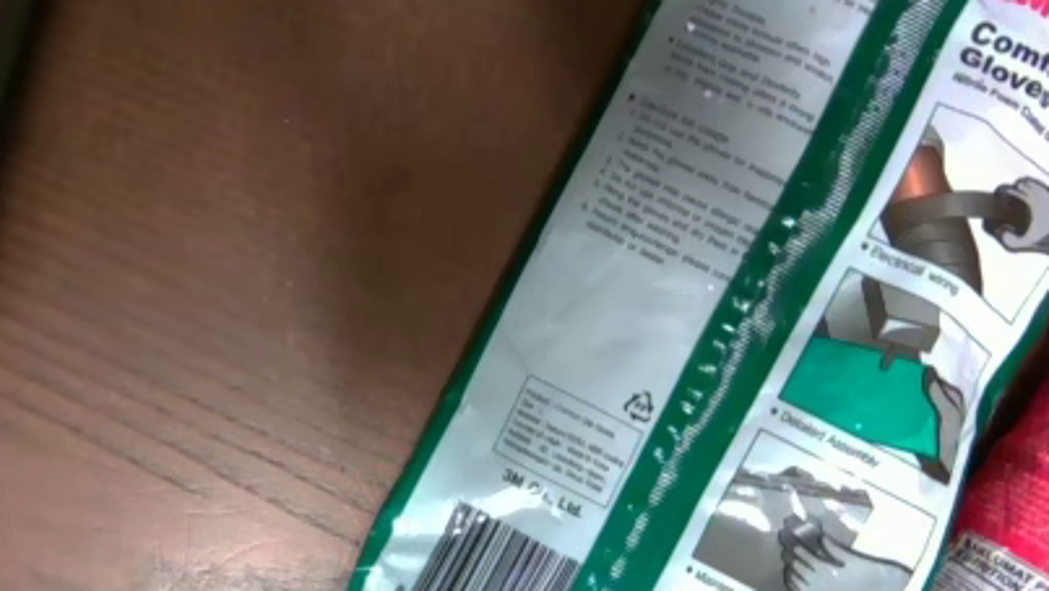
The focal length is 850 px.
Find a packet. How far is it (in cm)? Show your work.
Position in the image: (899, 84)
Edge pixels: (549, 198), (981, 421)
Size in pixels = √((981 − 549)² + (421 − 198)²) = 486 px
Physical size ≈ 12.6 cm
Distance from the camera = focal length × physical size / size in pixels = 850 × 12.6 / 486 = 22.0 cm
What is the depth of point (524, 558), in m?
0.22
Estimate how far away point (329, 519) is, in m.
0.23
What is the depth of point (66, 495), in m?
0.23
